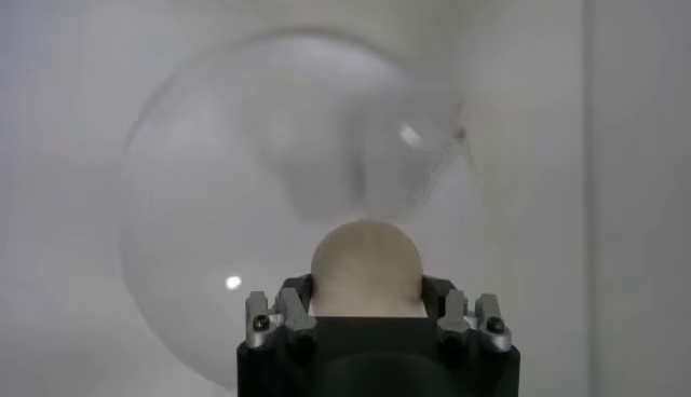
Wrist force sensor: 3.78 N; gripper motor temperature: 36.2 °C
What distance is the surface at <456, 91> from the camera at?
0.345 meters
Say which is more distant from the camera: the surface at <231, 84> or the surface at <554, 70>.
the surface at <554, 70>
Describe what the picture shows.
A black gripper with metal fittings holds a rounded beige object in front of a large, clear, round object on a pale surface.
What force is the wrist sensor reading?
The wrist force sensor reads 3.78 N.
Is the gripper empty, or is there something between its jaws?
There is a rounded beige object between its jaws.
What is the depth value of the point near <217, 216>?
0.307 meters
